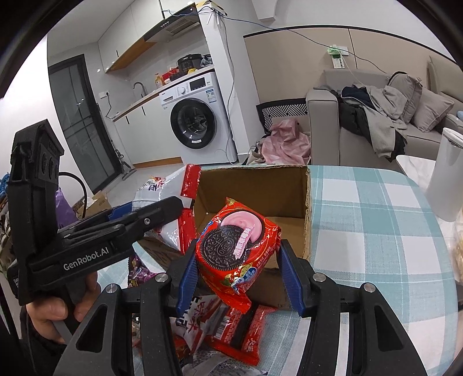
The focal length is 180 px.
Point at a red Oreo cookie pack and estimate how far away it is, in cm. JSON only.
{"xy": [236, 245], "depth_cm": 10.2}
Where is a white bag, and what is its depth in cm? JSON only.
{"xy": [171, 188], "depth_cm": 15.4}
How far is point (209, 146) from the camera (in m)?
1.533
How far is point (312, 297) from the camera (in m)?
0.066
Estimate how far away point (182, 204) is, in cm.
15.8
